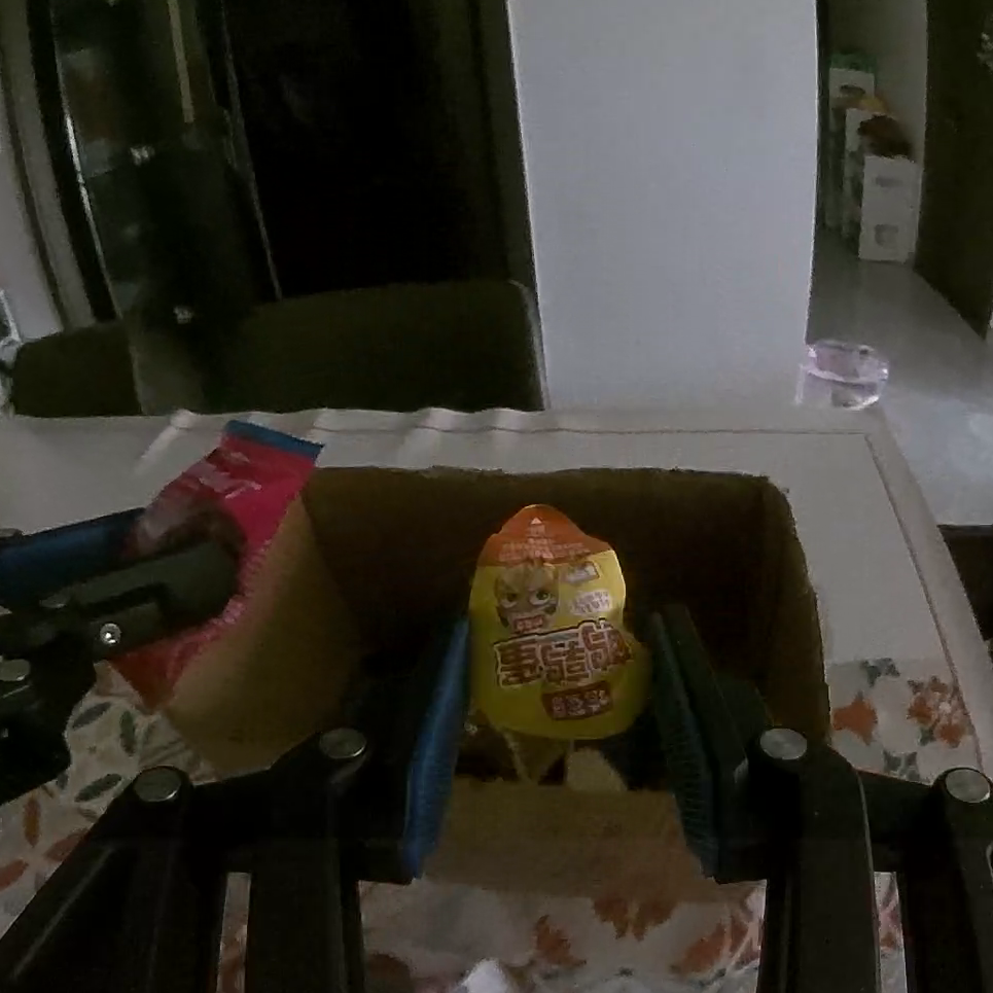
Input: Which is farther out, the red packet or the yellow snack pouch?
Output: The red packet.
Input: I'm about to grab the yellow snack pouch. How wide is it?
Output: Roughly 1.1 inches.
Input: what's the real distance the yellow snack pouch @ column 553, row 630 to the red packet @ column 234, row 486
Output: Roughly 3.5 inches.
